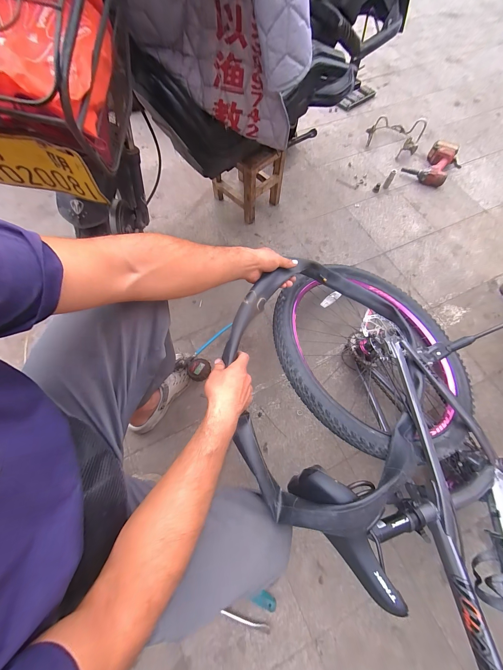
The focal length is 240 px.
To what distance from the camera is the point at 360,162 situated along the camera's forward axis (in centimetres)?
124.0

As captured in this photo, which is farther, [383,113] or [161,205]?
[383,113]

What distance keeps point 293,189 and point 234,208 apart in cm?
32.3

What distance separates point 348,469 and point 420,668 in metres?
0.429

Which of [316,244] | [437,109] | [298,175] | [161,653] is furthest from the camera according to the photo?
[437,109]

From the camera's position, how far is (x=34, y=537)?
0.738ft

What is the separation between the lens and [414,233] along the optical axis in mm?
1075

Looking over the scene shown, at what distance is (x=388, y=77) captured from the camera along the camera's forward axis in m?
1.569

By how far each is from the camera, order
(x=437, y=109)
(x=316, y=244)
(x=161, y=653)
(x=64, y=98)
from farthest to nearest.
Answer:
(x=437, y=109) > (x=316, y=244) > (x=161, y=653) > (x=64, y=98)

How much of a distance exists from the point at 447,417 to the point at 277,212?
102.2 cm

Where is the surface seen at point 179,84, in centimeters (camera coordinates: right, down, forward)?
(-17.8, -61.9, 58.5)

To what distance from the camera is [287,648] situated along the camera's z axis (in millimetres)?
581

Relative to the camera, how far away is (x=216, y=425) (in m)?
0.354

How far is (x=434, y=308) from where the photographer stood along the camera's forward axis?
0.928 metres

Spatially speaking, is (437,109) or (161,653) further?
(437,109)

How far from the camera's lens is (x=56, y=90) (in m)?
0.272

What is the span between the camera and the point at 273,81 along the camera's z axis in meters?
0.458

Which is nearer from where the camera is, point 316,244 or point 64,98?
point 64,98

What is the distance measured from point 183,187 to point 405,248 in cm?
109.0

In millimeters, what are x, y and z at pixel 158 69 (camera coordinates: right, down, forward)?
(-218, -620, 552)

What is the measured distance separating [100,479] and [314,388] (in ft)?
1.413

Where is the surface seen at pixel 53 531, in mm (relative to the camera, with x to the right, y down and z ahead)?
(-202, 201, 242)

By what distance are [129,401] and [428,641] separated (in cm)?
93.4
